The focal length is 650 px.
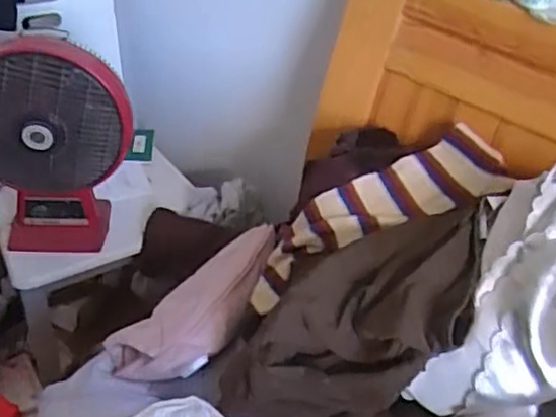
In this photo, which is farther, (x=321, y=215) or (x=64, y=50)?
(x=64, y=50)

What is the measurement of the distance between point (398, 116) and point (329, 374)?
0.44 m

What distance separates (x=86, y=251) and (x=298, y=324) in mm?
591

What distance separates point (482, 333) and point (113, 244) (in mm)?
788

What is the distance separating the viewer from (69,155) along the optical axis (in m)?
1.12

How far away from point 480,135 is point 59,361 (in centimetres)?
106.7

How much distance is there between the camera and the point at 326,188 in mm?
1028

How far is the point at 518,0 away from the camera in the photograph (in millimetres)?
882

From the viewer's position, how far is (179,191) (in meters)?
1.39

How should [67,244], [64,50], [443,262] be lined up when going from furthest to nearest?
[67,244] → [64,50] → [443,262]

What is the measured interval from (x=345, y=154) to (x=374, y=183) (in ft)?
0.24

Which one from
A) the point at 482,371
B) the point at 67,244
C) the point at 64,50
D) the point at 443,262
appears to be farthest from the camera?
the point at 67,244

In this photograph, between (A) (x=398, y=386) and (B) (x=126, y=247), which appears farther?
(B) (x=126, y=247)

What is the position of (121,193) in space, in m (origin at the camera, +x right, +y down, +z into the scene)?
(-0.328, -0.032, 1.366)

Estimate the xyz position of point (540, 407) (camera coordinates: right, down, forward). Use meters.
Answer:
(0.280, 0.212, 0.706)

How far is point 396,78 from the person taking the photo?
1.02 metres

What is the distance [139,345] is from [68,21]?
80.1 cm

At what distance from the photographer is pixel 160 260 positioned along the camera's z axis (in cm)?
128.9

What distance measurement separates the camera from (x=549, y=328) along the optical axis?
0.70 metres

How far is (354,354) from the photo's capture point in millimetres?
800

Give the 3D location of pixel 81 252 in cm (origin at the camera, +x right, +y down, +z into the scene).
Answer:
(-37.4, 8.3, 124.9)

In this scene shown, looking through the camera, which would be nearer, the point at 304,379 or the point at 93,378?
the point at 304,379

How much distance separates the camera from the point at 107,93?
109.4cm
